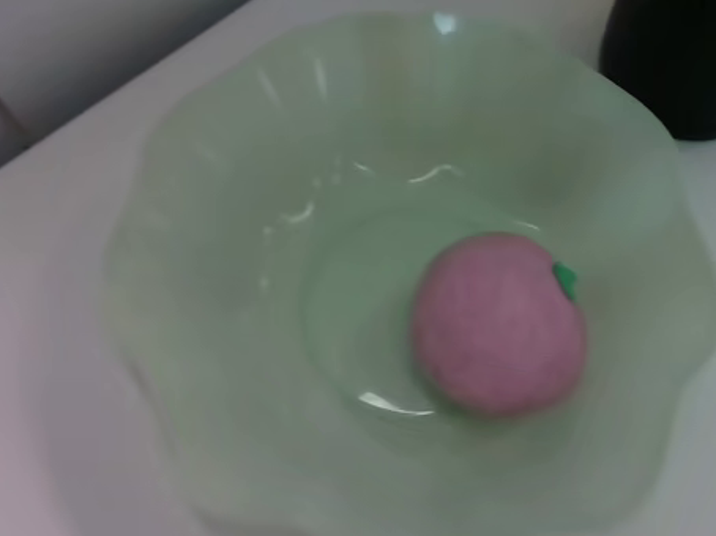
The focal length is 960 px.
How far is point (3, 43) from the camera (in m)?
0.399
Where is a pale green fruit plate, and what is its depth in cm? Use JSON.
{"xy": [372, 139], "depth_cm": 40.7}
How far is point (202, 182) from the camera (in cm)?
37.3
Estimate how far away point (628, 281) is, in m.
0.368
